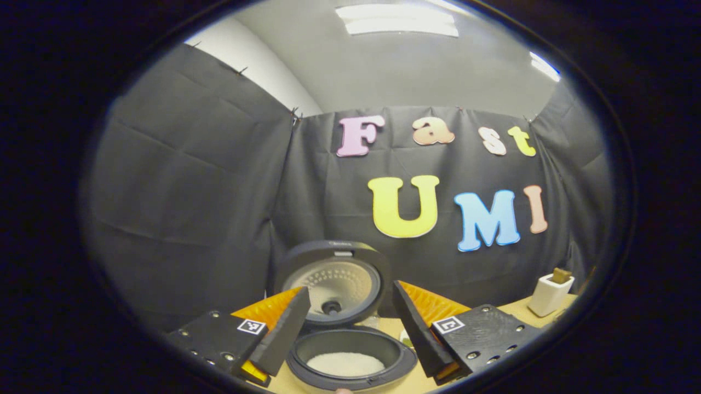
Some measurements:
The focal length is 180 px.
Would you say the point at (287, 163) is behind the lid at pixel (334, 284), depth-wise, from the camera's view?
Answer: yes
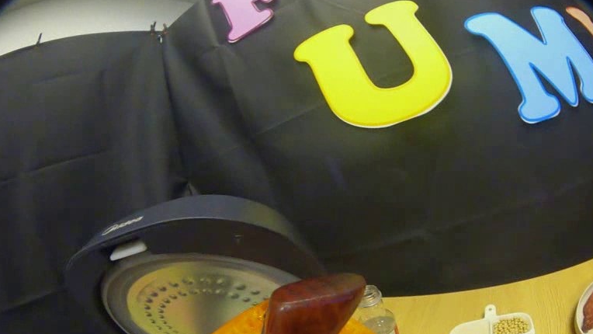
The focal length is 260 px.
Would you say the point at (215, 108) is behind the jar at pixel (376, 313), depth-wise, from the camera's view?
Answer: yes
